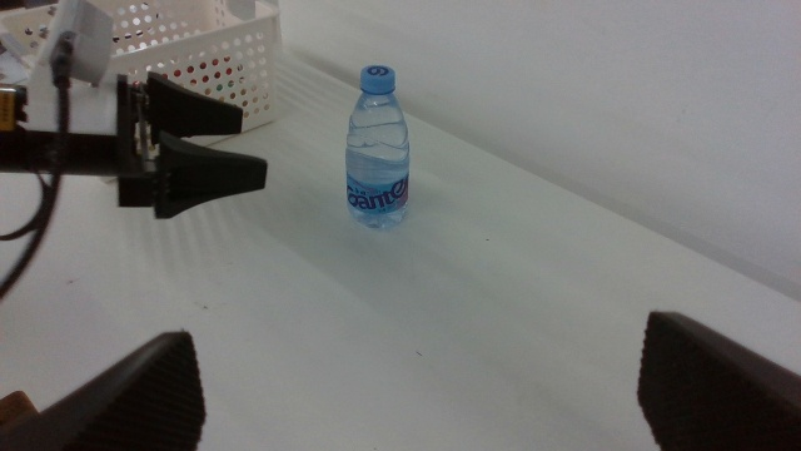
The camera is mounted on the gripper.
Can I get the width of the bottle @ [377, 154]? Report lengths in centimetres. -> ~6 centimeters
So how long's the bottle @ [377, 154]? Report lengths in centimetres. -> ~17 centimeters
